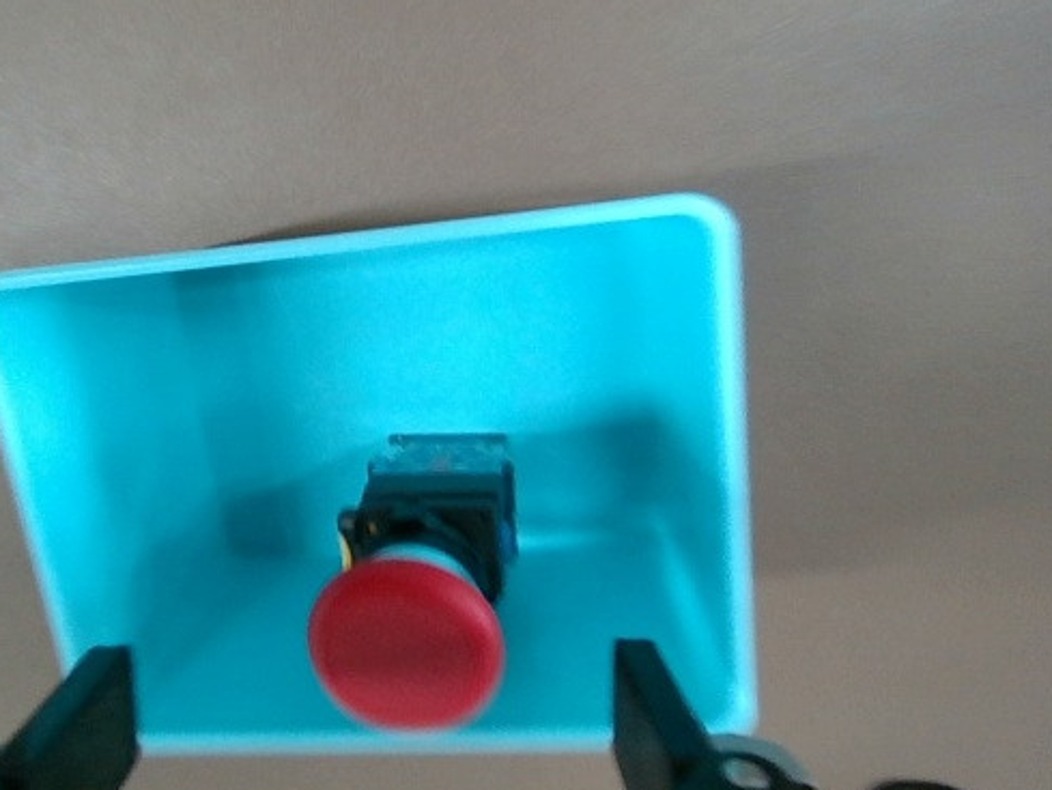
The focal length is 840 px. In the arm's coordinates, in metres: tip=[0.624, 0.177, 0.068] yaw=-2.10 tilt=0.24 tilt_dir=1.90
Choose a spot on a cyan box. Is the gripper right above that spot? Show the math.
Cyan box: at (145, 448)
Where the gripper would land: (378, 664)
Error right in the picture: about -0.065 m
Error up in the picture: about 0.028 m
Picture right, in the arm's axes = (cos(yaw), sin(yaw)) = (cos(-2.10), sin(-2.10)) = (-0.505, -0.863)
Picture up, in the arm's axes = (-sin(yaw), cos(yaw)) = (0.863, -0.505)
Move = error right * picture right + error up * picture up = -0.065 * (-0.505, -0.863) + 0.028 * (0.863, -0.505) = (0.057, 0.042) m
Goal = tip + move = (0.624, 0.177) + (0.057, 0.042) = (0.681, 0.219) m
Distance to move = sqrt(0.057^2 + 0.042^2) = 0.071 m
Lined up (within 0.02 m)? 0.071 >= 0.02, so no
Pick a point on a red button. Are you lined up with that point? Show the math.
Red button: at (405, 631)
Where the gripper would land: (378, 664)
Error right in the picture: about 0.006 m
Error up in the picture: about 0.010 m
Picture right, in the arm's axes = (cos(yaw), sin(yaw)) = (cos(-2.10), sin(-2.10)) = (-0.505, -0.863)
Picture up, in the arm's axes = (-sin(yaw), cos(yaw)) = (0.863, -0.505)
Move = error right * picture right + error up * picture up = 0.006 * (-0.505, -0.863) + 0.010 * (0.863, -0.505) = (0.006, -0.010) m
Goal = tip + move = (0.624, 0.177) + (0.006, -0.010) = (0.630, 0.167) m
Distance to move = sqrt(0.006^2 + (-0.010)^2) = 0.012 m
Lined up (within 0.02 m)? 0.012 < 0.02, so yes
